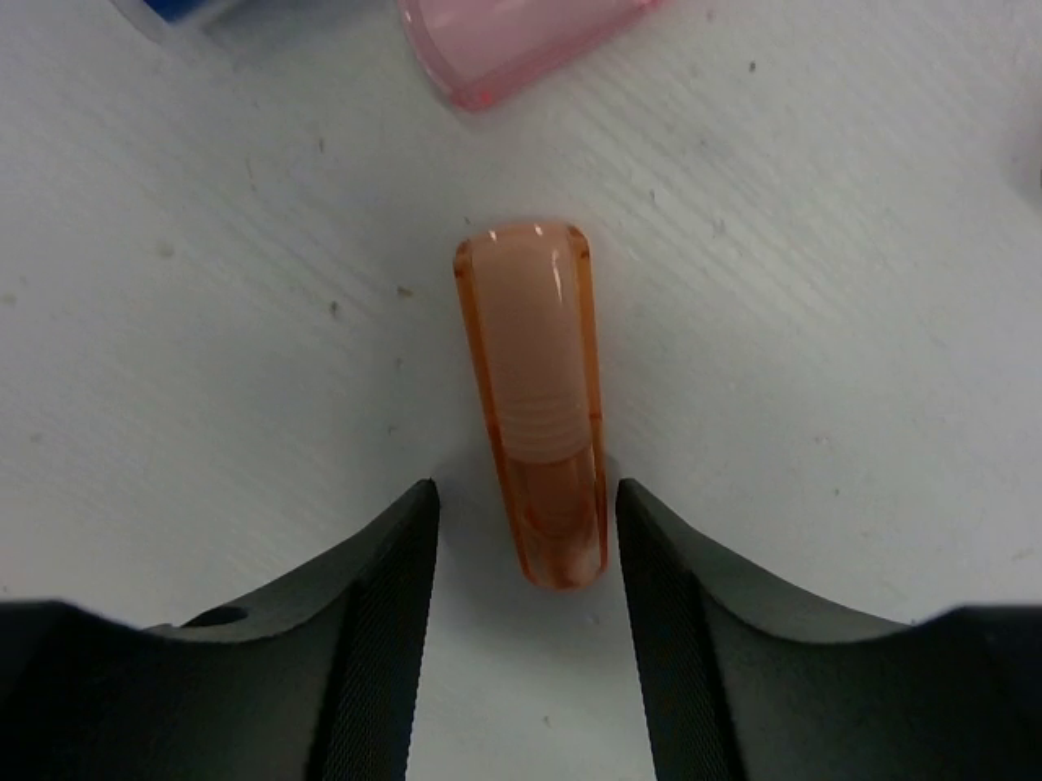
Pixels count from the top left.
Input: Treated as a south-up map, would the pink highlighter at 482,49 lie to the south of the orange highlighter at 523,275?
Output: yes
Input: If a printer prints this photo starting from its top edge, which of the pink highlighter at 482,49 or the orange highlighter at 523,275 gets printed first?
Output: the pink highlighter
